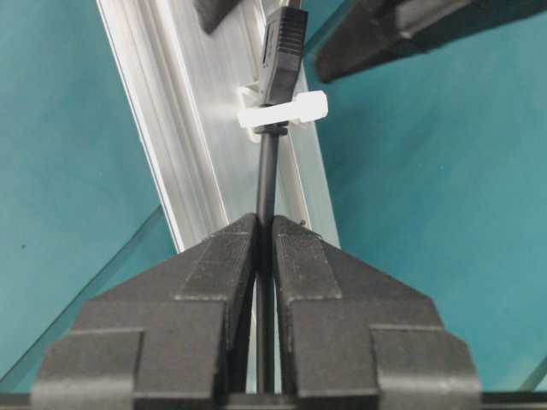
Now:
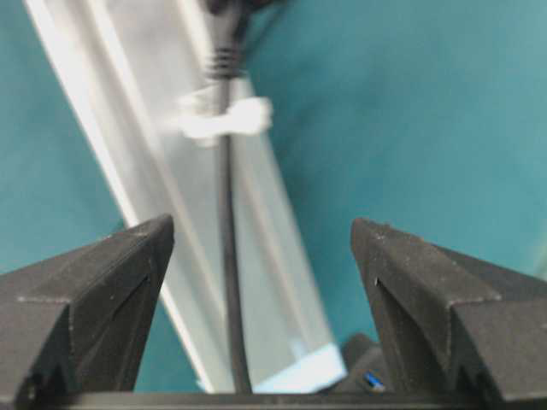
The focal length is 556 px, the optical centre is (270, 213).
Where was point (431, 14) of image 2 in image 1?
[521, 25]
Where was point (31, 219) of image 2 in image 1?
[63, 193]
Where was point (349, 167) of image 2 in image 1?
[407, 180]
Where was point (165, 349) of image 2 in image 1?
hidden
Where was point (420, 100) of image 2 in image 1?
[494, 117]
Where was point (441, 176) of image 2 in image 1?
[503, 202]
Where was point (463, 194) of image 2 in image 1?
[524, 224]
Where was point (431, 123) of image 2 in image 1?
[502, 144]
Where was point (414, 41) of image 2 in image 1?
[498, 52]
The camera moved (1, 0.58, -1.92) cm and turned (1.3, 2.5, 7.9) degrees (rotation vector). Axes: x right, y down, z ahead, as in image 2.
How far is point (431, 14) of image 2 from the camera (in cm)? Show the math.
Same point in image 1: (521, 25)
Lens distortion: small
With the camera's turn undone = (521, 25) rotated by (-1.3, -2.5, -7.9) degrees = (464, 12)
Disparity in x = 464 − 431 = 33 px
Pixels from centre = 464 − 270 = 194 px
Depth = (focal length × move right − pixels from centre × move ahead) / disparity = (556 × 1 − 194 × (-1.92)) / 33 = (556 − (-372.48)) / 33 = 928.48 / 33 = 28.1 cm
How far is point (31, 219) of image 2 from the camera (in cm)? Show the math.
Same point in image 1: (63, 193)
Lens distortion: small
With the camera's turn undone = (63, 193) rotated by (-1.3, -2.5, -7.9) degrees = (35, 236)
Disparity in y = 236 − 219 = 17 px
Pixels from centre = 236 − 213 = 23 px
Depth = (focal length × move down − pixels from centre × move ahead) / disparity = (556 × 0.58 − 23 × (-1.92)) / 17 = (322.48 − (-44.16)) / 17 = 366.64 / 17 = 21.6 cm
